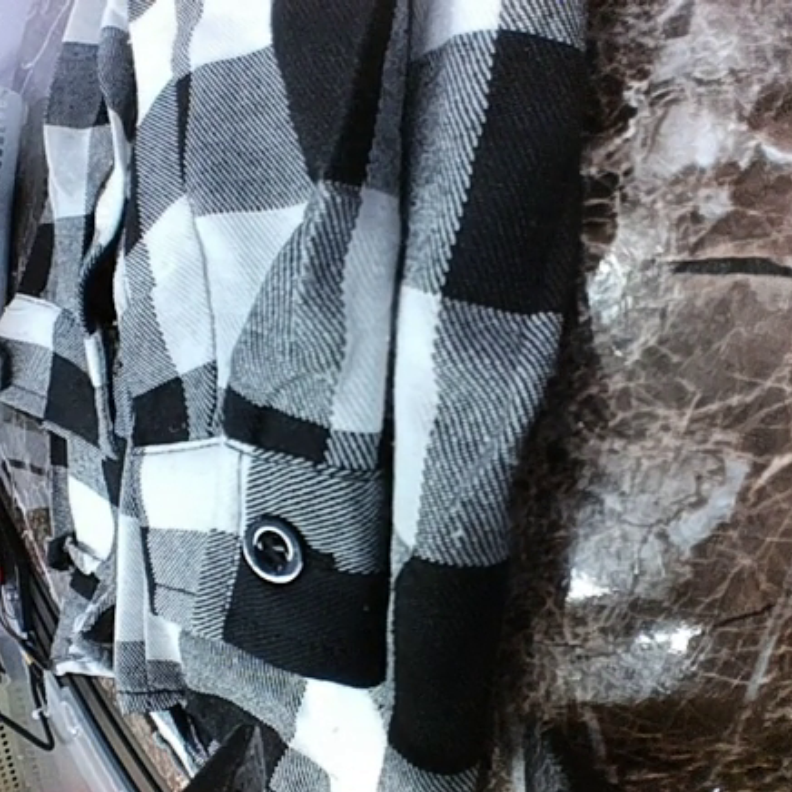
(1) gripper axis vs the dark button at pixel x=271, y=545: inside 0.8 inches?
A: No B: Yes
Solution: A
(2) gripper axis vs the cloth at pixel x=284, y=318: inside 1.6 inches?
A: Yes B: No
Solution: B
(3) Along the approach axis only, how far from the fingertips to the cloth at pixel x=284, y=318?
A: 2.1 inches B: 4.1 inches C: 1.1 inches
Solution: C
(4) If we only count the gripper's forward direction, how far is the dark button at pixel x=271, y=545 from the fingertips? (Unit: inches)
Solution: 0.9 inches
